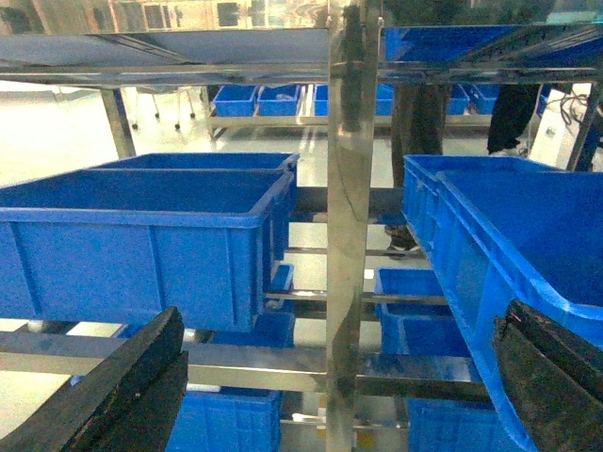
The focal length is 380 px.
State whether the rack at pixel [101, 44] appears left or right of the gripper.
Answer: Going by the photo, left.
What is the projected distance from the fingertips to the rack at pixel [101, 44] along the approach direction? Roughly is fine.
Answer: Around 14 in forward.
